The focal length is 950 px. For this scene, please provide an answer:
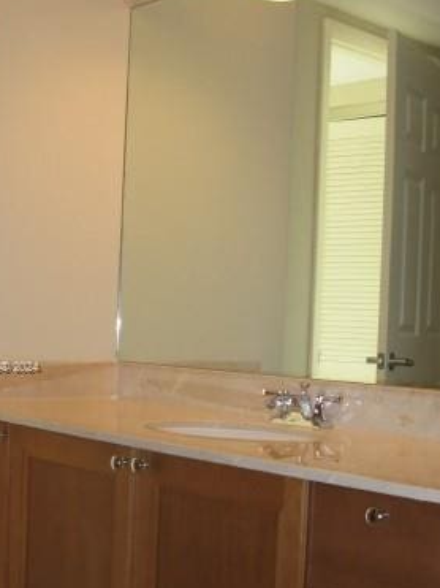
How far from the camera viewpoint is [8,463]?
2.11m

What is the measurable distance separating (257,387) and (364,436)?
0.45m

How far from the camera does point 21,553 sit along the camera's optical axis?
2.07 m

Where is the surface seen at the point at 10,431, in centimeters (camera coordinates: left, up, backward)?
(47, -31, -211)

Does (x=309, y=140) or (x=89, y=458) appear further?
(x=309, y=140)

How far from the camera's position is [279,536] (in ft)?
4.96

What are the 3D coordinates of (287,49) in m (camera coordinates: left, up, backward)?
(-0.17, 0.60, -2.40)

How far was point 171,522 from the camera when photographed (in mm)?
1714

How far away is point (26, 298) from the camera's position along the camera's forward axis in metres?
2.46

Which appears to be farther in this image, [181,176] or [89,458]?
[181,176]

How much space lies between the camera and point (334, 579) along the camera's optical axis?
1.42 meters

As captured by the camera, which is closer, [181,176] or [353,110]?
[353,110]

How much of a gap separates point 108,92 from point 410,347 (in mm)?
1163

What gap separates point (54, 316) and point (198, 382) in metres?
0.42

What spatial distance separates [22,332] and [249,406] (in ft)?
2.02

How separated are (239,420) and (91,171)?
2.75ft

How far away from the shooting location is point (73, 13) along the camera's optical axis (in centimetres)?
257

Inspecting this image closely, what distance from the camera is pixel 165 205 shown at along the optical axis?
2.65 meters

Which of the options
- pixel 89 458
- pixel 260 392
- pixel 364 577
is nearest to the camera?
pixel 364 577

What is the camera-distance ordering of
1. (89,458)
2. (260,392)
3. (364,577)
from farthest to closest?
1. (260,392)
2. (89,458)
3. (364,577)

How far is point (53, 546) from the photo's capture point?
1.99m

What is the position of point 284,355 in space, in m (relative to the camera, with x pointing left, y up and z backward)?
(-0.16, -0.15, -2.31)

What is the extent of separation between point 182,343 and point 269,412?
0.43 m
